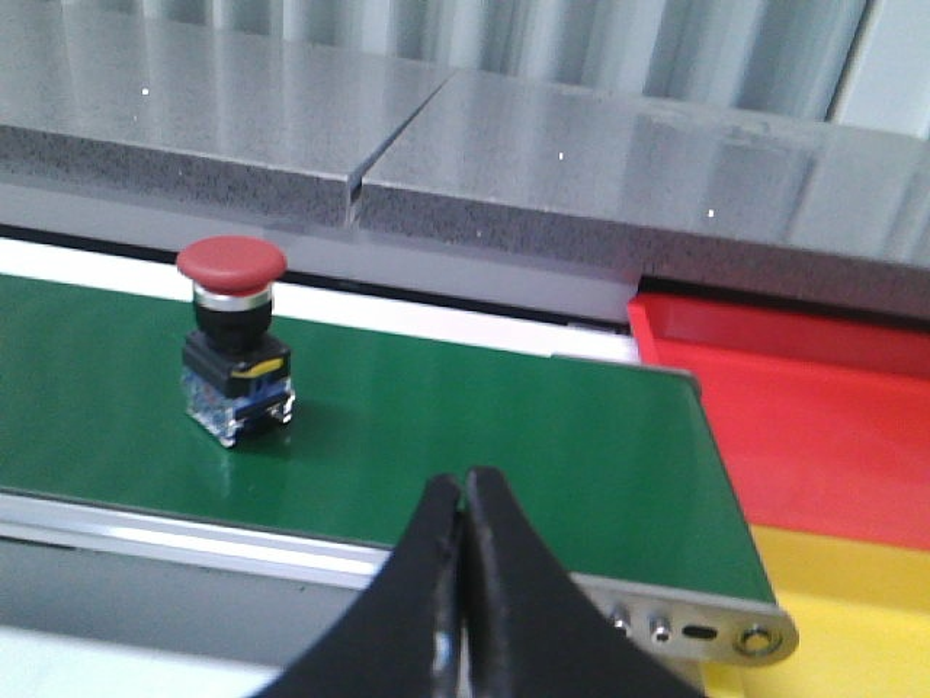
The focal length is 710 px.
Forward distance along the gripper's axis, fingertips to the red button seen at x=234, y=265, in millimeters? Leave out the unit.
150
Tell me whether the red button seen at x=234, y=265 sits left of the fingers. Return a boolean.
True
